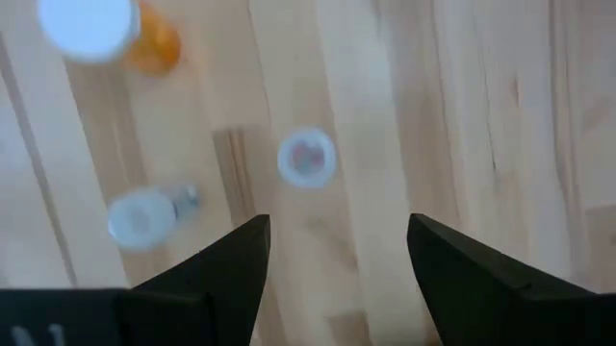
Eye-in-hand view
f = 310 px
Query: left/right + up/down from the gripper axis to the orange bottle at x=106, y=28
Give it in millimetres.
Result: left by 111 millimeters, up by 70 millimeters
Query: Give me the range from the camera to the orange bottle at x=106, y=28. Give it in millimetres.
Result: 151 millimeters
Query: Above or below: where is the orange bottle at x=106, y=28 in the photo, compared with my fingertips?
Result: above
